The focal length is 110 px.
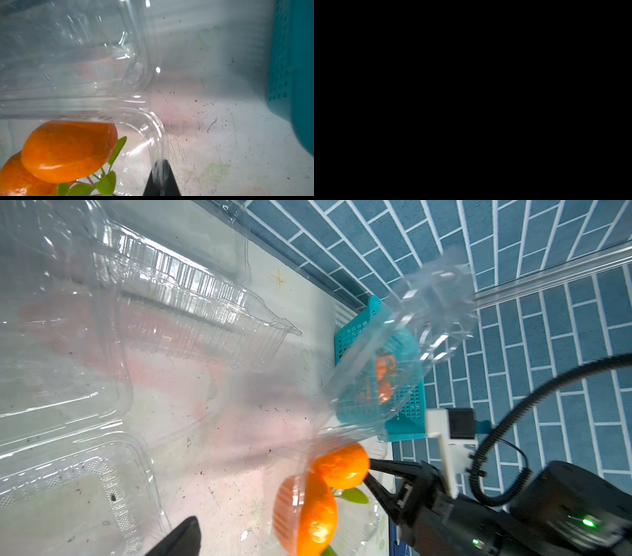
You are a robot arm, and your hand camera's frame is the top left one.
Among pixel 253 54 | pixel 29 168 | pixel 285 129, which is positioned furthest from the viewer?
pixel 253 54

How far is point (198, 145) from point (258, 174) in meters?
0.092

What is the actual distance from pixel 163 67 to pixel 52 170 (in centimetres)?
20.8

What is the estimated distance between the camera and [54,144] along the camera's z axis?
0.090 m

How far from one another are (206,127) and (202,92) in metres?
0.058

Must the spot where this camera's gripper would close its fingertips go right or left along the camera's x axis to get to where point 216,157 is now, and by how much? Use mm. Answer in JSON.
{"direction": "right", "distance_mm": 98}

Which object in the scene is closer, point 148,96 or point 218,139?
point 218,139

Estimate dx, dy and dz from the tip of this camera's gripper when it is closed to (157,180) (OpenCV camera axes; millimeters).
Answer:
(-1, -3, -24)

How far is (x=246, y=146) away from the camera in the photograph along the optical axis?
7.01 inches

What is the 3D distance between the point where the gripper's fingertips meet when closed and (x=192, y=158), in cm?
12.9

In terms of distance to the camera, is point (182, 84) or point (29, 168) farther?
point (182, 84)

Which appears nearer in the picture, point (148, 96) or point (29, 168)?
point (29, 168)

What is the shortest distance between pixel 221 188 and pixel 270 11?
11.30 inches

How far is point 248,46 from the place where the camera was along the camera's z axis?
189 millimetres

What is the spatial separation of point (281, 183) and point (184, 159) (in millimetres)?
140

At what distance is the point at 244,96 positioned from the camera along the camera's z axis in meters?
0.185

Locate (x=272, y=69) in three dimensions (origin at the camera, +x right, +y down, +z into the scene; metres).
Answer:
(0.178, -0.046, 0.172)

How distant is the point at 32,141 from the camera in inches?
3.55

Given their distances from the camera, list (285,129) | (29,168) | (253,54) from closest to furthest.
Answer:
1. (29,168)
2. (285,129)
3. (253,54)

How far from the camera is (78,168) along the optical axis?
94 millimetres

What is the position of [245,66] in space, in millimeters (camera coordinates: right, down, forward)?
(149, -54, 188)

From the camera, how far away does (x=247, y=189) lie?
6.82 inches

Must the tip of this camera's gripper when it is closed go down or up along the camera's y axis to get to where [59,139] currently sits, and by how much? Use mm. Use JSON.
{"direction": "up", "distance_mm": 21}

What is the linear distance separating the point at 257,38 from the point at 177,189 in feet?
0.810

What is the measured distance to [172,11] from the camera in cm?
23.6

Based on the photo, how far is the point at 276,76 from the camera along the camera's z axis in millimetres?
161

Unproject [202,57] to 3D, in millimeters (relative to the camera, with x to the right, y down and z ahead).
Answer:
(83, -79, 210)
